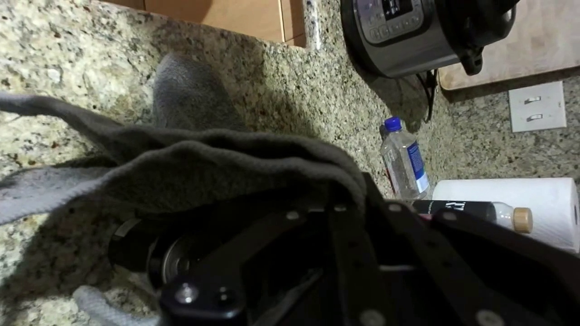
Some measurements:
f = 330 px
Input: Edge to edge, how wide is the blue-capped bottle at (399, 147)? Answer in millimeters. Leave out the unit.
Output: 73
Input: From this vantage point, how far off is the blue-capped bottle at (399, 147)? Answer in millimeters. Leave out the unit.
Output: 674
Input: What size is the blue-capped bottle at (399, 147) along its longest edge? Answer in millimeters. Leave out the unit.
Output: 178
